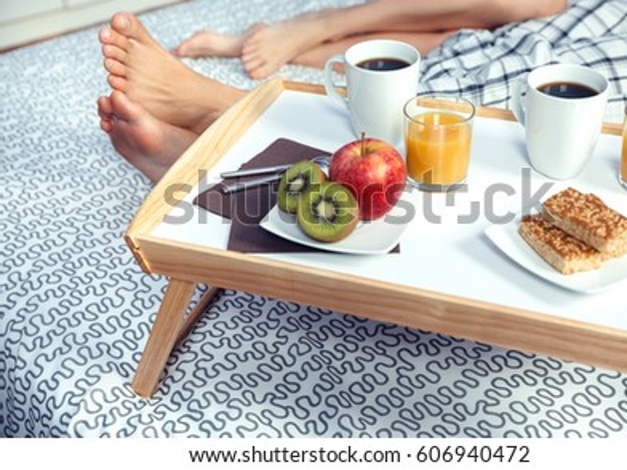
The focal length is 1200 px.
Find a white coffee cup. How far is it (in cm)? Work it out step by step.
Location: (560, 117)
Opposite edges: (557, 178), (563, 64)
Size in pixels = √((563 − 557)² + (178 − 64)²) = 114 px
Real size ≈ 11.1 cm
Depth = focal length × real size / size in pixels = 1200 × 11.1 / 114 = 116.8 cm
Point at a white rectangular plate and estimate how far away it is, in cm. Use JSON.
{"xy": [581, 278], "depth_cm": 105.0}
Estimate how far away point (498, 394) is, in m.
1.171
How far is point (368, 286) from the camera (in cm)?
104.0
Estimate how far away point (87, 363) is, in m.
1.202
